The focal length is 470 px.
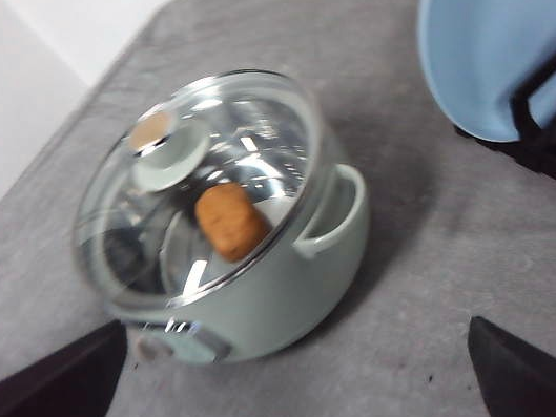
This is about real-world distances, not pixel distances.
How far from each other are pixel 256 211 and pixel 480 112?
0.693 ft

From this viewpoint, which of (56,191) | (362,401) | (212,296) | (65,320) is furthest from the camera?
(56,191)

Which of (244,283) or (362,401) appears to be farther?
(362,401)

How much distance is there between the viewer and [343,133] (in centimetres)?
54.8

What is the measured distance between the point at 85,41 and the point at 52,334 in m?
1.010

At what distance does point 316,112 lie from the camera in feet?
1.225

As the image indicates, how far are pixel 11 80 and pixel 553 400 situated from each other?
5.293 feet

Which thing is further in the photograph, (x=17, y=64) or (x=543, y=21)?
(x=17, y=64)

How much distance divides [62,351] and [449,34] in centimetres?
37.0

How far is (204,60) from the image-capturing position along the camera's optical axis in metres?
0.789

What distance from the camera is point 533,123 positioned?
0.394 m

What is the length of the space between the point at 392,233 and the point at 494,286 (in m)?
0.104

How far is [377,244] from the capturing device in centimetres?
44.4

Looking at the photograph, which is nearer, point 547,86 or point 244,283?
point 244,283

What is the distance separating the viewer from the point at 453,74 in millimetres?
385

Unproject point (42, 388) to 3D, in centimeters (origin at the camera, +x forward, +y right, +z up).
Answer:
(8.8, -4.3, -3.3)

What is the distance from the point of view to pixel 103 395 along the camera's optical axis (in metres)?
0.097

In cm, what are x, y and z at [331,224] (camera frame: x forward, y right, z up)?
(34.8, 4.0, -1.2)

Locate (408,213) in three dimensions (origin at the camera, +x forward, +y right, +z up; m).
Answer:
(0.448, 0.124, -0.005)

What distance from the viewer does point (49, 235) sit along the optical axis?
2.326ft

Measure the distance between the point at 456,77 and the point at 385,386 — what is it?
25.5 centimetres

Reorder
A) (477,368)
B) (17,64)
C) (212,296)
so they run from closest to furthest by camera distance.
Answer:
(477,368) → (212,296) → (17,64)

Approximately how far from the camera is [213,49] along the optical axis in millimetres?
795
